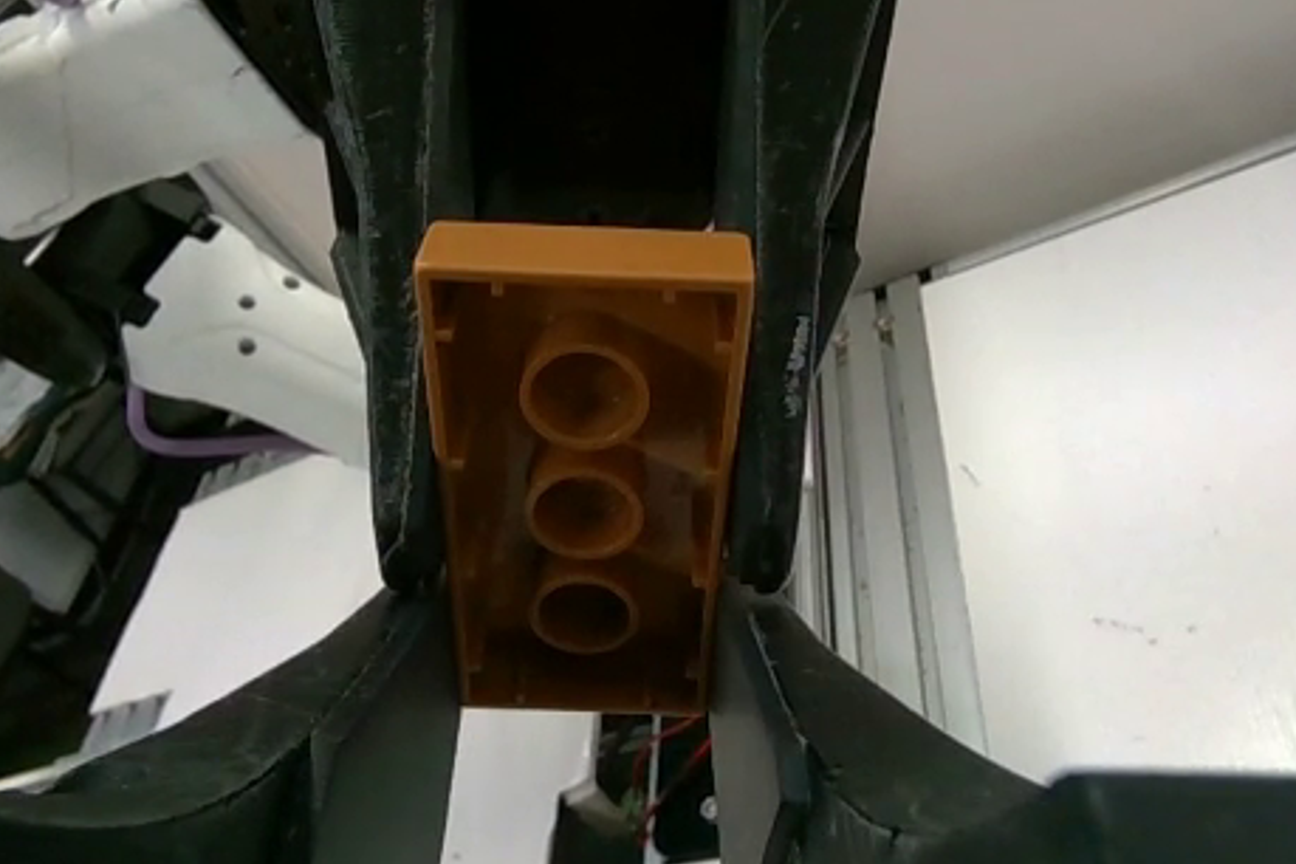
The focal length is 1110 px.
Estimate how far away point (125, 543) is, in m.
2.720
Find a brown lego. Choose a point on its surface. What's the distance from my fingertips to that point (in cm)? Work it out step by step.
Where the fingertips would meet: pixel (585, 575), depth ≈ 14.9 cm
Brown lego: pixel (583, 348), depth ≈ 10.7 cm
Forward = object depth − fingertip depth = 10.7 − 14.9 = -4.2 cm
Right of the fingertips ≈ 0.1 cm
Down from the fingertips ≈ -2.7 cm
Straight-line distance = √(forward² + right² + down²) = √((-4.2)² + 0.1² + (-2.7)²) = 5.0 cm
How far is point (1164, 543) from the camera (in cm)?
47.8
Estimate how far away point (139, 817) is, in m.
0.061
